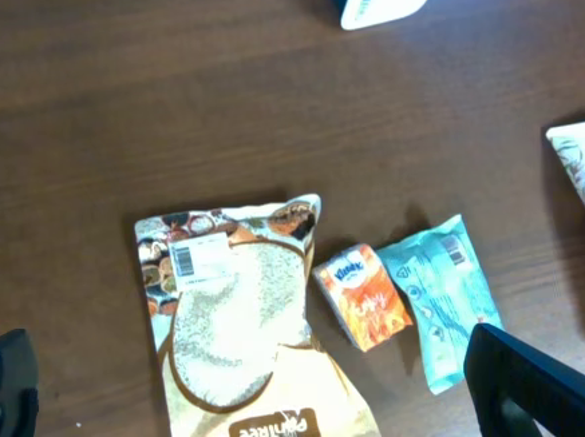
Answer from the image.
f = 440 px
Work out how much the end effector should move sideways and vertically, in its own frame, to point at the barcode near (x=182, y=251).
Left 2.3 inches, down 5.0 inches

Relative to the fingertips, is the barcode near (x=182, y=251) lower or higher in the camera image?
Higher

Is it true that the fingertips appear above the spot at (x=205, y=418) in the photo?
Yes

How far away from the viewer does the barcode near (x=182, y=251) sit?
14.1 inches

